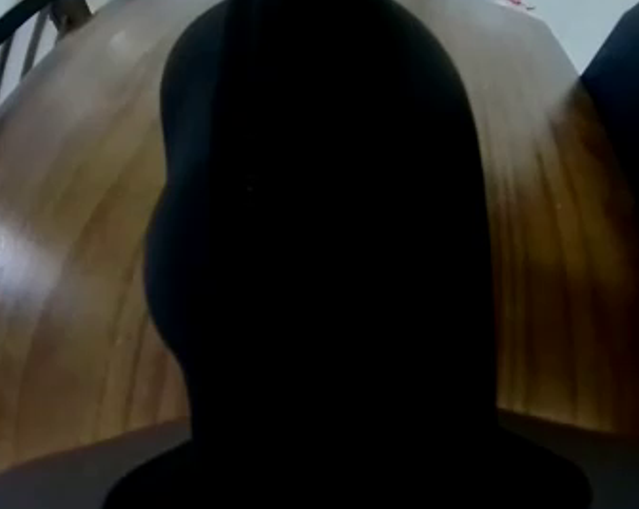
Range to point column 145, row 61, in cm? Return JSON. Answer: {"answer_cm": 20}
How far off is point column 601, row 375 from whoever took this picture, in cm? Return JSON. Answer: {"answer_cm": 10}
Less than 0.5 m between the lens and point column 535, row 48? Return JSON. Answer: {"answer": true}
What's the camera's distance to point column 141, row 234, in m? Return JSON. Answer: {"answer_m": 0.14}
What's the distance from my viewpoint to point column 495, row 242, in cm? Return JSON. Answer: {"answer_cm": 13}
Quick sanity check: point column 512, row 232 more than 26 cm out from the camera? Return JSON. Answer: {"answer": false}
